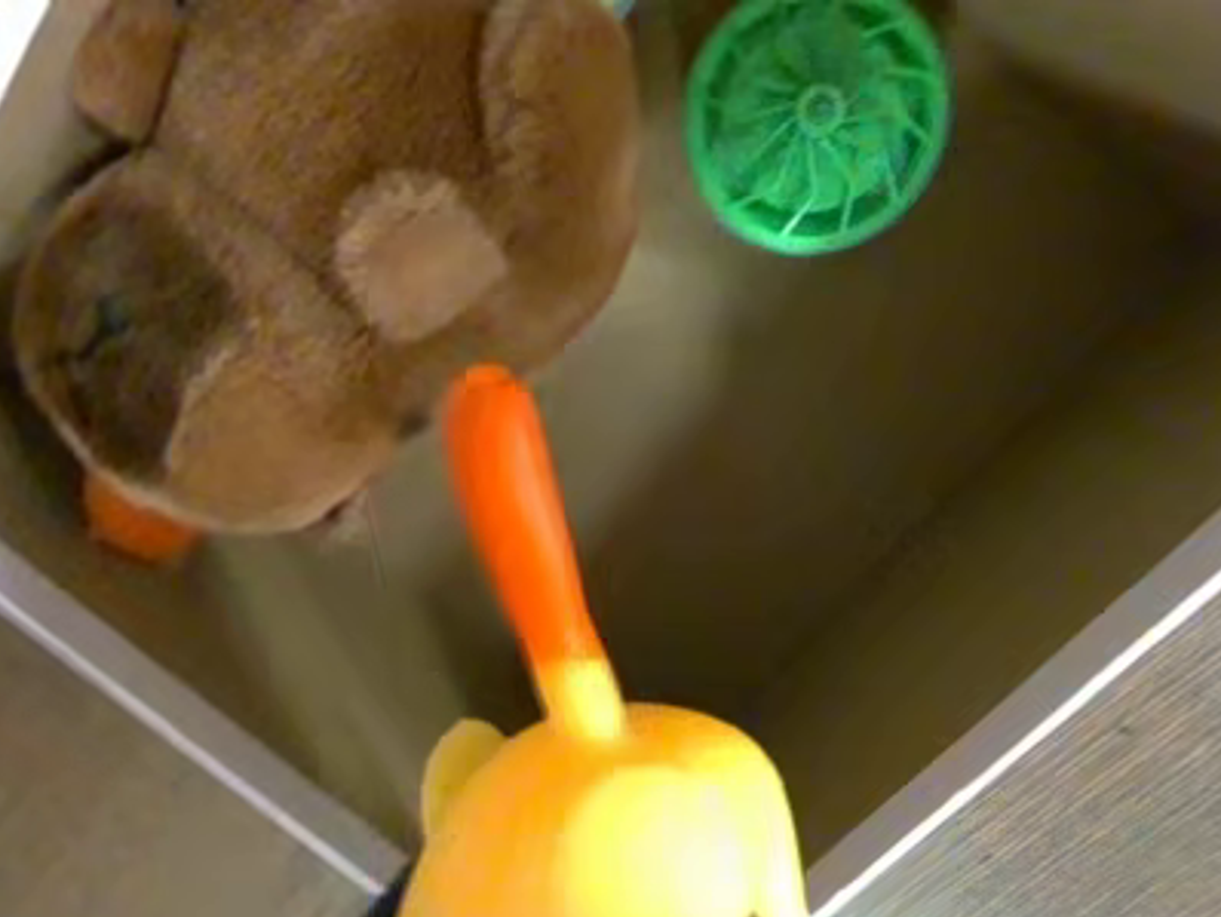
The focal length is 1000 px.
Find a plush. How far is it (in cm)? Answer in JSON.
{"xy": [351, 231], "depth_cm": 14.8}
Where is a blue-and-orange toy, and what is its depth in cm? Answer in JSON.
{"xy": [608, 857], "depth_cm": 7.0}
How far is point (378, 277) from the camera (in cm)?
15.1
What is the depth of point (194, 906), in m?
0.320
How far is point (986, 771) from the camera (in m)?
0.155
